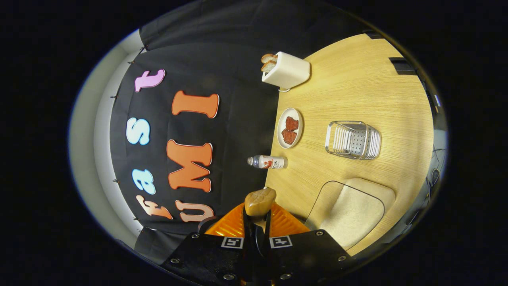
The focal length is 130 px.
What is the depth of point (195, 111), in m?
0.670
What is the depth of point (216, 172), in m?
0.772
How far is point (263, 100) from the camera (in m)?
0.762
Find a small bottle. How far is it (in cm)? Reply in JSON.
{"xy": [266, 162], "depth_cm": 56.2}
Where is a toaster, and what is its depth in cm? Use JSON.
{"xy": [286, 71], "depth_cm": 39.1}
